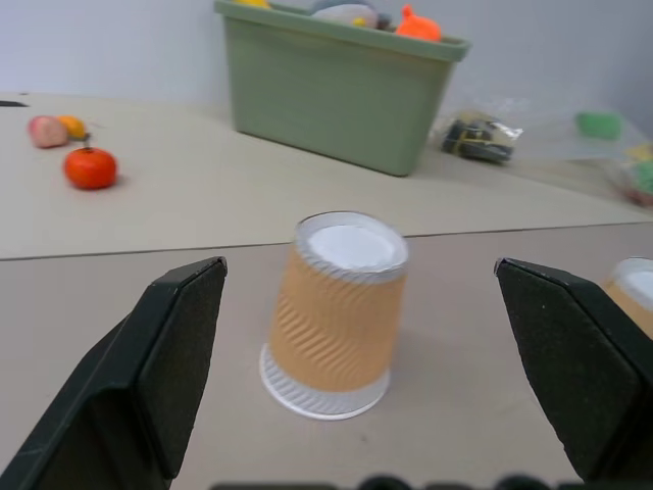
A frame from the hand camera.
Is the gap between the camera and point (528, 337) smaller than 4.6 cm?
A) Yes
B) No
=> B) No
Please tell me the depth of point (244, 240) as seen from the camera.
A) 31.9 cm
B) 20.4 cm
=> A) 31.9 cm
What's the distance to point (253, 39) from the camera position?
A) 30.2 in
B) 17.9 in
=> B) 17.9 in
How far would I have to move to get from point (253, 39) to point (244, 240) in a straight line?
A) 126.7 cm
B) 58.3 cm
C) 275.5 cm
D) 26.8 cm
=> D) 26.8 cm
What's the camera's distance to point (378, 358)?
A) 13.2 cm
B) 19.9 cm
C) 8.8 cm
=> B) 19.9 cm
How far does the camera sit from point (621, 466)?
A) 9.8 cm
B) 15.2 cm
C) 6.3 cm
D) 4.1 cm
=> C) 6.3 cm
